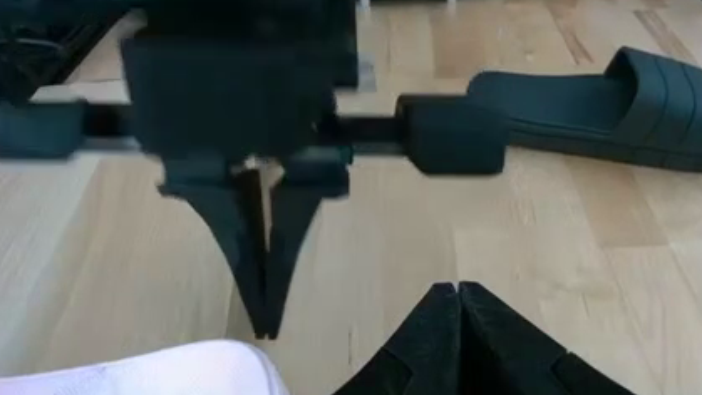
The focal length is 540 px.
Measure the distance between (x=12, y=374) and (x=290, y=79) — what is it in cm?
23.1

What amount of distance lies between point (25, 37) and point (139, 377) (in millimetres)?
506

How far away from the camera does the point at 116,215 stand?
14.21 inches

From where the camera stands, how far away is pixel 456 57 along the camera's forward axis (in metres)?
0.560

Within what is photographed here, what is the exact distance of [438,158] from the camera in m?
0.203

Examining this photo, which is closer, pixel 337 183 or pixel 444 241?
pixel 337 183

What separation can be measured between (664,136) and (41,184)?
0.443 meters

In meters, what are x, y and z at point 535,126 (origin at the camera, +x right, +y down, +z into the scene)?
(0.144, -0.055, 0.412)

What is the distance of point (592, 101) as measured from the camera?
419mm

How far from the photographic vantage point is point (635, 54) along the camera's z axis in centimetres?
40.0

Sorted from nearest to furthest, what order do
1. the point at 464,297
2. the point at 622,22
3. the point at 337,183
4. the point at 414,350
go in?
the point at 414,350 → the point at 464,297 → the point at 337,183 → the point at 622,22

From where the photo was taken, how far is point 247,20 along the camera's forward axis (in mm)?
161

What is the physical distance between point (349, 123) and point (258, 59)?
2.93 inches

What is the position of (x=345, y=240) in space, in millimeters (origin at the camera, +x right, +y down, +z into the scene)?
(-3, 30, 377)

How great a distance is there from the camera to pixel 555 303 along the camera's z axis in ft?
1.036

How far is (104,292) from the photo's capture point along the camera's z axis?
0.315 meters

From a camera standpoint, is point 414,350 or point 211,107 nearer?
point 414,350

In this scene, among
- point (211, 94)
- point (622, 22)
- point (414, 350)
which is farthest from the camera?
point (622, 22)

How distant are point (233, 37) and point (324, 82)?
27mm

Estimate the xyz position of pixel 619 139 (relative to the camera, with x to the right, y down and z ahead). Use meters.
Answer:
(0.202, -0.044, 0.391)

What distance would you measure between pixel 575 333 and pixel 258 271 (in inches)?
7.33

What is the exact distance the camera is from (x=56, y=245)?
347mm

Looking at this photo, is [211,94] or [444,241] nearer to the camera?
[211,94]
